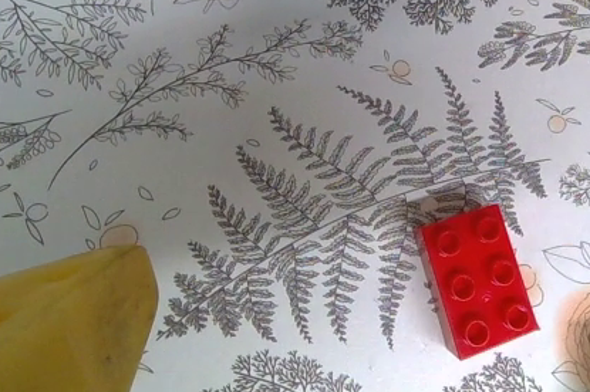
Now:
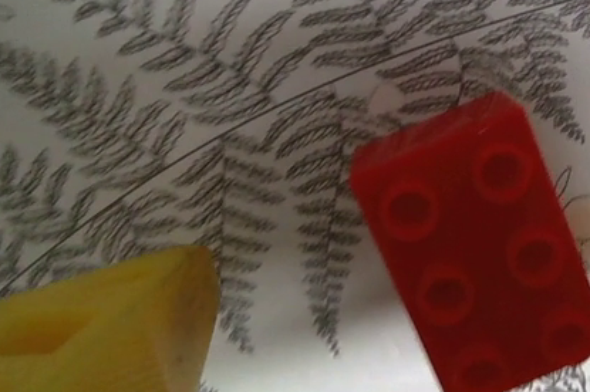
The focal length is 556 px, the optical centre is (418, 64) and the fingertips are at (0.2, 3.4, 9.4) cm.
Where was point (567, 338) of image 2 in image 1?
[518, 322]
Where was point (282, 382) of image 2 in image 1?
[358, 364]
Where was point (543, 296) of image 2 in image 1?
[507, 296]
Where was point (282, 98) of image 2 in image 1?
[380, 198]
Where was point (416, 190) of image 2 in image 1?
[453, 233]
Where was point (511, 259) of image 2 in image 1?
[493, 274]
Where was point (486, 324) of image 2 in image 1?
[480, 307]
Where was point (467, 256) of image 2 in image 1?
[473, 269]
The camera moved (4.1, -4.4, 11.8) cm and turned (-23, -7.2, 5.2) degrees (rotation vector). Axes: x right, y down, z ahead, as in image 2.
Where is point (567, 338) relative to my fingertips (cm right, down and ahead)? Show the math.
Same point in image 1: (518, 322)
Lens distortion: small
Corrected for the turn = (518, 322) rotated by (23, 7.2, -5.2) degrees = (592, 74)
Disparity in y = 74 - 338 = -264 px
Pixels from centre = 74 - 64 = 10 px
Depth = (focal length × move down - pixels from centre × move ahead) / disparity = (556 × (-4.4) - 10 × 11.8) / (-264) = (-2446.4 - 118) / (-264) = -2564.4 / (-264) = 9.7 cm
Right of the camera = (x - centre x) × depth / focal length = (567 - 418) × 9.7 / 556 = 2.6 cm
Down from the camera = (y - centre y) × depth / focal length = (338 - 64) × 9.7 / 556 = 4.8 cm
From the fingertips = (right, down, depth) - fingertips = (2.6, 4.8, 9.7) - (0.2, 3.4, 9.4) = (2.4, 1.4, 0.3) cm
Between the fingers? maybe
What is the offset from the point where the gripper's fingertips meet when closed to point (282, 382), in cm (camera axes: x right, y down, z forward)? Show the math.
Same point in image 1: (358, 364)
Lens distortion: small
Corrected for the turn = (358, 364) rotated by (23, 7.2, -5.2) degrees = (446, 116)
Disparity in y = 116 - 382 = -266 px
Pixels from centre = 116 - 64 = 52 px
Depth = (focal length × move down - pixels from centre × move ahead) / disparity = (556 × (-4.4) - 52 × 11.8) / (-266) = (-2446.4 - 613.6) / (-266) = -3060 / (-266) = 11.5 cm
Right of the camera ≈ -2.9 cm
Down from the camera ≈ 6.7 cm
From the fingertips = (right, down, depth) - fingertips = (-2.9, 6.7, 11.5) - (0.2, 3.4, 9.4) = (-3.1, 3.3, 2.1) cm
Between the fingers? no
